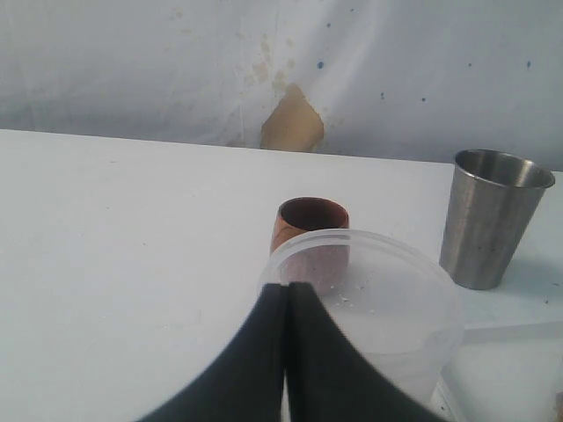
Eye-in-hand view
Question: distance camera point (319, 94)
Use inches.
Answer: 29.7 inches

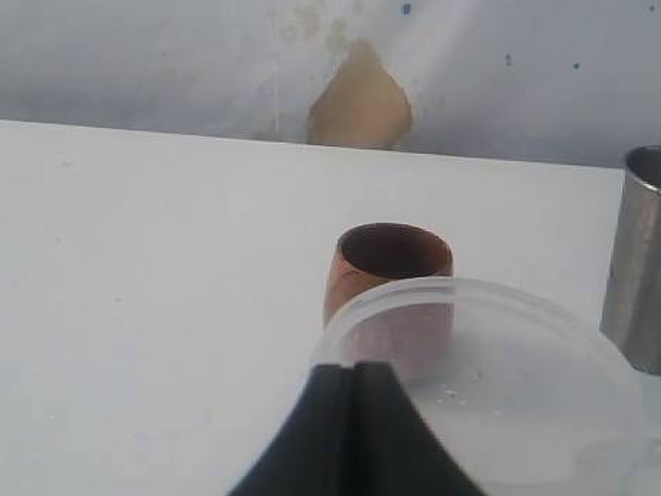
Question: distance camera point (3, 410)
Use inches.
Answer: 15.5 inches

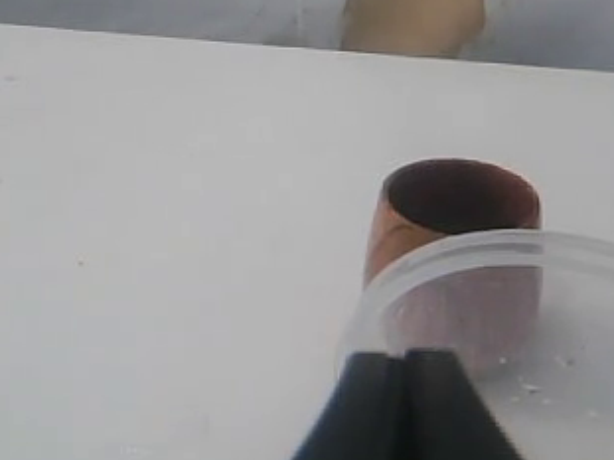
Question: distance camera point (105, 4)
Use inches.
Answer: 32.0 inches

